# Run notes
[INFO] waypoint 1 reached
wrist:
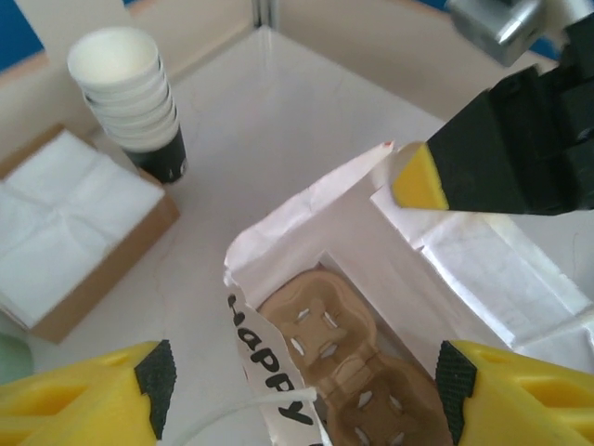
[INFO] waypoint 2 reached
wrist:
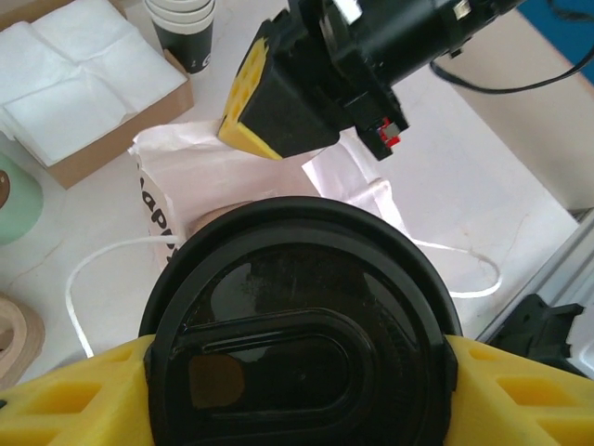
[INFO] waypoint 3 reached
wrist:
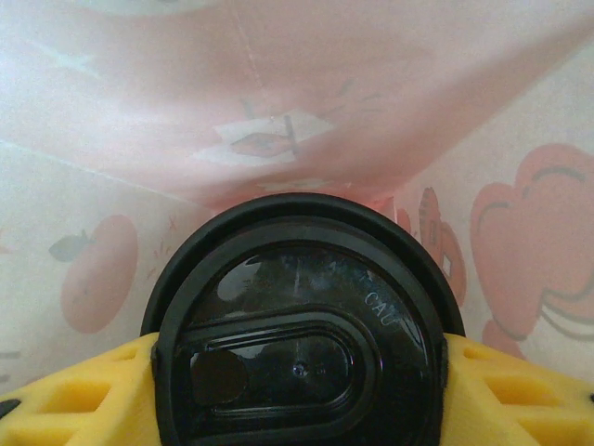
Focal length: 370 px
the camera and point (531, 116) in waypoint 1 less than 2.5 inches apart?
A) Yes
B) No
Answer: B
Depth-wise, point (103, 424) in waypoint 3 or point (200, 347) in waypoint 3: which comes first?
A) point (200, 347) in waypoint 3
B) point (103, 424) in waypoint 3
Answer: B
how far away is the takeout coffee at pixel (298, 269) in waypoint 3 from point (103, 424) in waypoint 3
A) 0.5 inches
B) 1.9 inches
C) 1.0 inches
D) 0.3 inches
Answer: B
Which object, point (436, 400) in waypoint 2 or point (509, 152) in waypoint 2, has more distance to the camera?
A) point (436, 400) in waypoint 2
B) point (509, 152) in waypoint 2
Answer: B
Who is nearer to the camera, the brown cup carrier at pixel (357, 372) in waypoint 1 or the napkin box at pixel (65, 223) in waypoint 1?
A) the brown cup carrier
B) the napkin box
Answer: A
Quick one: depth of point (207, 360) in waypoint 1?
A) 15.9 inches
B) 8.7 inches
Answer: A
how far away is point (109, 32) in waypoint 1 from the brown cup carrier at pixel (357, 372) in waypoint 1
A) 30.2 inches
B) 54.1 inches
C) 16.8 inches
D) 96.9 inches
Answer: C
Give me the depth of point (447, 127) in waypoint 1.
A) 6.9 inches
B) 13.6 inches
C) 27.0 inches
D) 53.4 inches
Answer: A
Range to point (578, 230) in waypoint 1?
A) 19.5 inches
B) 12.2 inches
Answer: A
